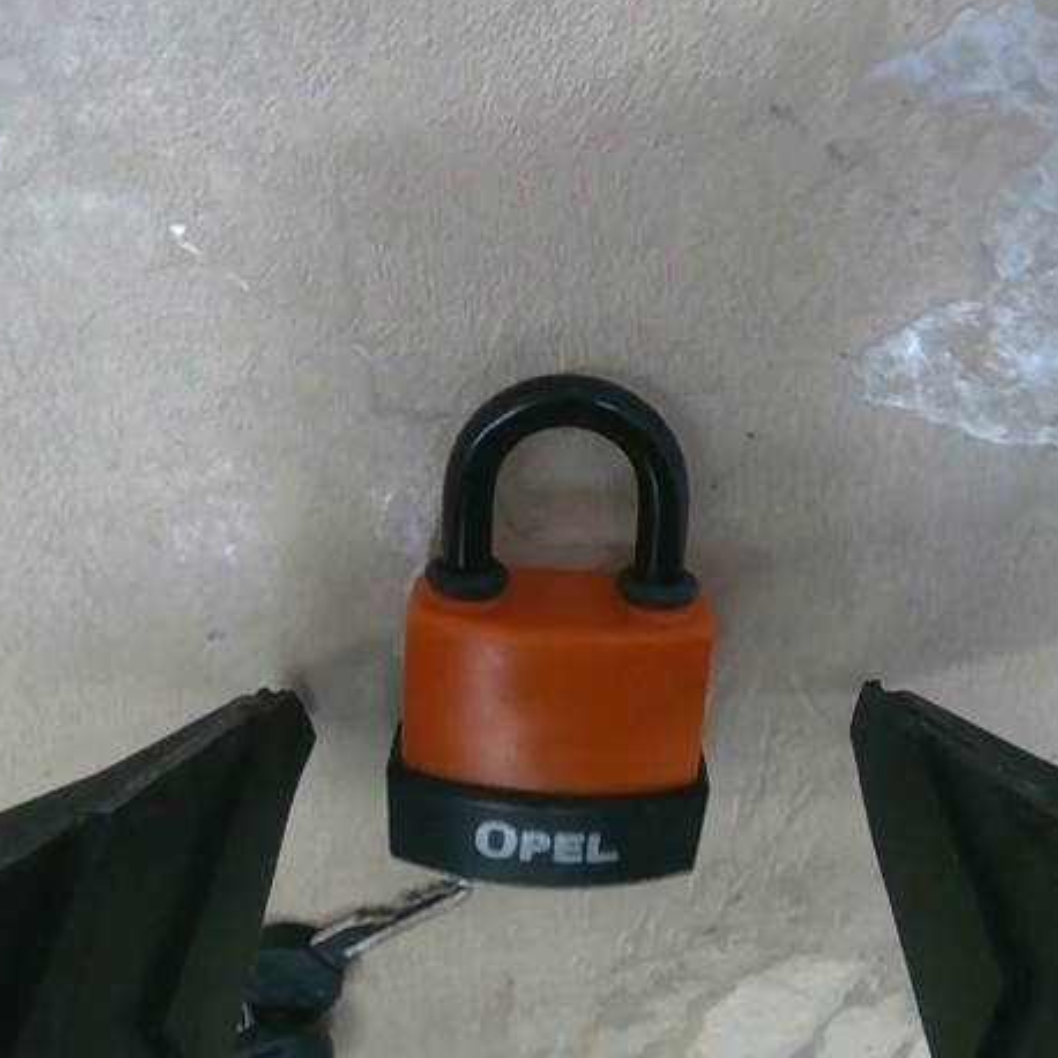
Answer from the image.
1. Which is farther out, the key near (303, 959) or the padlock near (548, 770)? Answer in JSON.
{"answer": "key"}
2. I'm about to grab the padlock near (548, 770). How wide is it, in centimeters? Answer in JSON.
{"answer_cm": 4.1}
